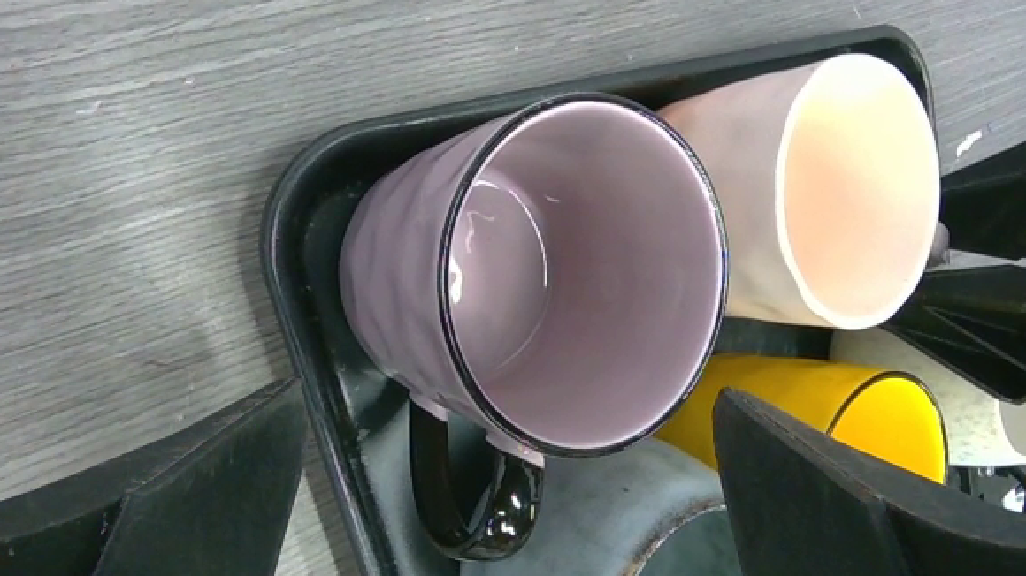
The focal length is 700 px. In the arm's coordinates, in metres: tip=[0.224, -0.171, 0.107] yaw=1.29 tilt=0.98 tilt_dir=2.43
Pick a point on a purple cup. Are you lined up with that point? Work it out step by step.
Purple cup: at (536, 265)
Spot straight below the gripper: (475, 389)
Offset right in the picture ~ 0.062 m
Offset up in the picture ~ 0.034 m
Picture right, in the arm's axes = (cos(yaw), sin(yaw)) = (cos(1.29), sin(1.29)) = (0.277, 0.961)
Picture up, in the arm's axes = (-sin(yaw), cos(yaw)) = (-0.961, 0.277)
Move = offset right * picture right + offset up * picture up = 0.062 * (0.277, 0.961) + 0.034 * (-0.961, 0.277) = (-0.015, 0.069) m
Target = tip + move = (0.224, -0.171) + (-0.015, 0.069) = (0.209, -0.102) m
Length of the move = sqrt((-0.015)**2 + 0.069**2) = 0.071 m
Lined up (within 0.02 m)? 0.071 >= 0.02, so no
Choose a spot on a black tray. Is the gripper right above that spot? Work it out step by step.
Black tray: at (359, 410)
Spot straight below the gripper: (475, 389)
Offset right in the picture ~ -0.002 m
Offset up in the picture ~ -0.016 m
Picture right, in the arm's axes = (cos(yaw), sin(yaw)) = (cos(1.29), sin(1.29)) = (0.277, 0.961)
Picture up, in the arm's axes = (-sin(yaw), cos(yaw)) = (-0.961, 0.277)
Move = offset right * picture right + offset up * picture up = -0.002 * (0.277, 0.961) + (-0.016) * (-0.961, 0.277) = (0.015, -0.006) m
Target = tip + move = (0.224, -0.171) + (0.015, -0.006) = (0.239, -0.177) m
Length of the move = sqrt(0.015**2 + (-0.006)**2) = 0.016 m
Lined up (within 0.02 m)? 0.016 < 0.02, so yes
